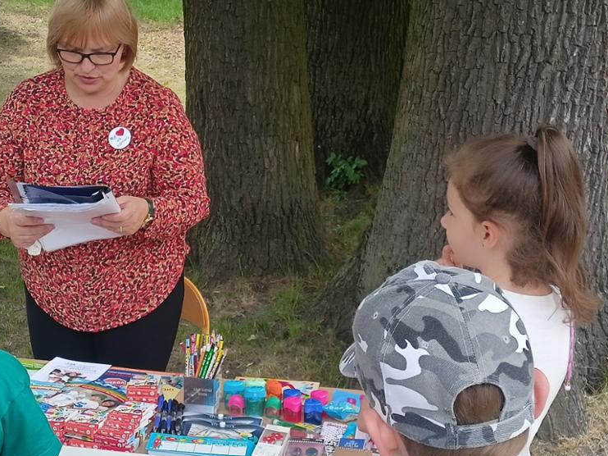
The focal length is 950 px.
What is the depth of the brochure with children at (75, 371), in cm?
281.1
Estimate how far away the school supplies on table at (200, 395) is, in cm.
263.3
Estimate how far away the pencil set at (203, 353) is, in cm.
269.3
